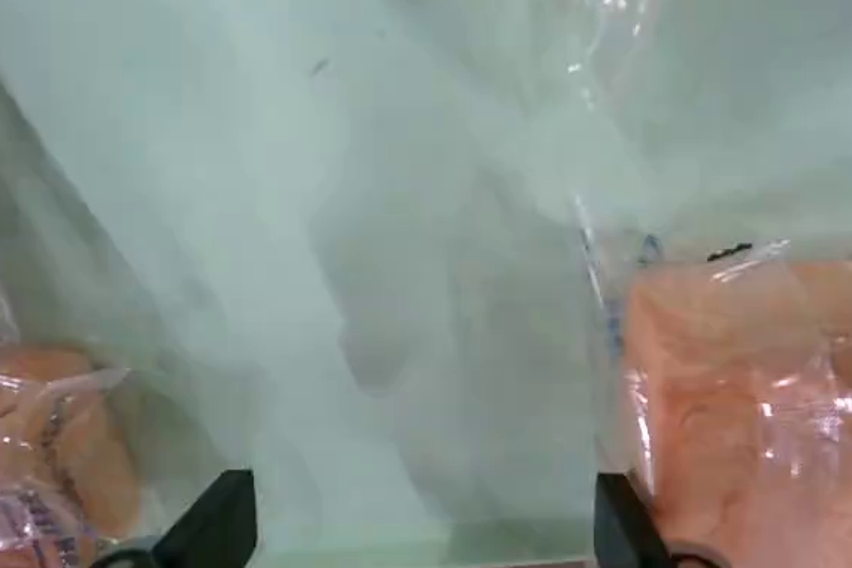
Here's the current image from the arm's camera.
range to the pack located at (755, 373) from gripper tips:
9 cm
